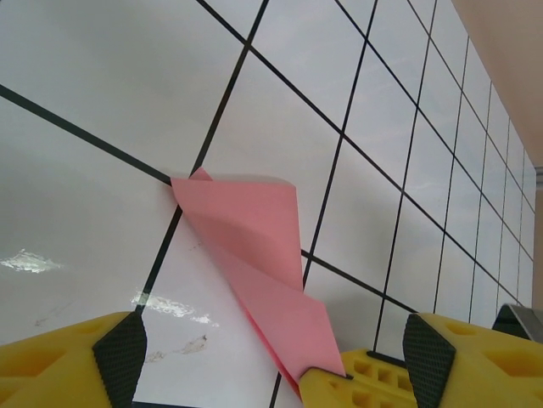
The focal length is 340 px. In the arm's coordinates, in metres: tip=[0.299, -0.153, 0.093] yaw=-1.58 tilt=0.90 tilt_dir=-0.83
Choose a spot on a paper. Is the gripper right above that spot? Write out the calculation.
Paper: at (243, 221)
Spot straight below the gripper: (150, 293)
Error right in the image: about 0.052 m
Error up in the image: about 0.035 m
Image right, in the arm's axes = (cos(yaw), sin(yaw)) = (cos(-1.58), sin(-1.58)) = (-0.009, -1.000)
Image up, in the arm's axes = (-sin(yaw), cos(yaw)) = (1.000, -0.009)
Move = error right * image right + error up * image up = 0.052 * (-0.009, -1.000) + 0.035 * (1.000, -0.009) = (0.035, -0.052) m
New position = tip + move = (0.299, -0.153) + (0.035, -0.052) = (0.334, -0.205) m
Length of the move = sqrt(0.035^2 + (-0.052)^2) = 0.063 m
Lined up (within 0.02 m)? 0.063 >= 0.02, so no
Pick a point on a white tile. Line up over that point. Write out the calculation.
White tile: at (306, 37)
Spot straight below the gripper: (150, 293)
Error right in the image: about 0.105 m
Error up in the image: about 0.170 m
Image right, in the arm's axes = (cos(yaw), sin(yaw)) = (cos(-1.58), sin(-1.58)) = (-0.009, -1.000)
Image up, in the arm's axes = (-sin(yaw), cos(yaw)) = (1.000, -0.009)
Move = error right * image right + error up * image up = 0.105 * (-0.009, -1.000) + 0.170 * (1.000, -0.009) = (0.169, -0.107) m
New position = tip + move = (0.299, -0.153) + (0.169, -0.107) = (0.468, -0.260) m
Length of the move = sqrt(0.169^2 + (-0.107)^2) = 0.200 m
Lined up before moving (within 0.02 m)? 0.200 >= 0.02, so no
